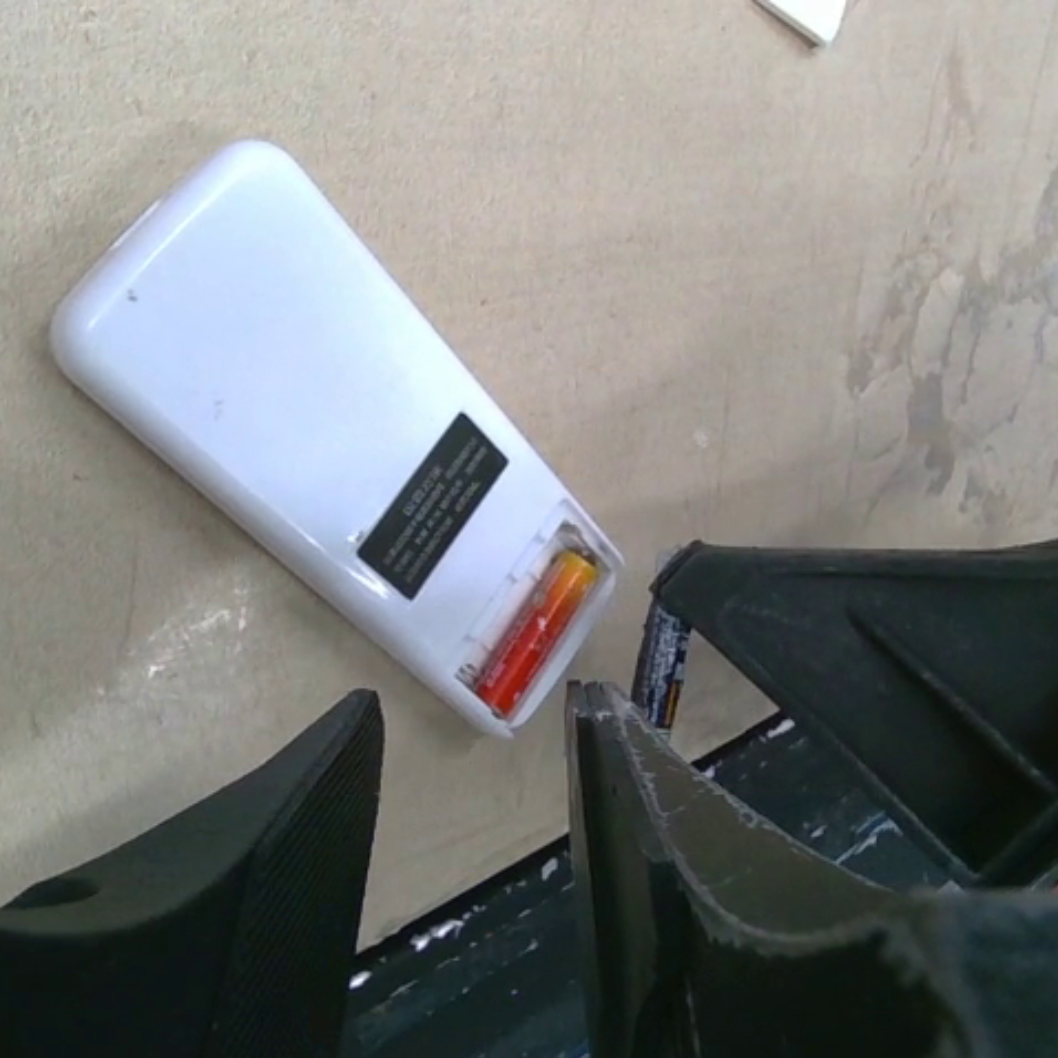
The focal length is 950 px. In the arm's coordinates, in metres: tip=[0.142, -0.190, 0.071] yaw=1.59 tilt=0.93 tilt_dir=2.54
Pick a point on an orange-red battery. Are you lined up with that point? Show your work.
Orange-red battery: pixel (532, 636)
Going straight down, the gripper lands at: (302, 621)
Error right in the image ~ 0.050 m
Error up in the image ~ -0.007 m
Image right, in the arm's axes = (cos(yaw), sin(yaw)) = (cos(1.59), sin(1.59)) = (-0.019, 1.000)
Image up, in the arm's axes = (-sin(yaw), cos(yaw)) = (-1.000, -0.019)
Move = error right * image right + error up * image up = 0.050 * (-0.019, 1.000) + (-0.007) * (-1.000, -0.019) = (0.006, 0.050) m
Goal = tip + move = (0.142, -0.190) + (0.006, 0.050) = (0.148, -0.140) m
Length of the move = sqrt(0.006**2 + 0.050**2) = 0.050 m
Lined up (within 0.02 m)? 0.050 >= 0.02, so no
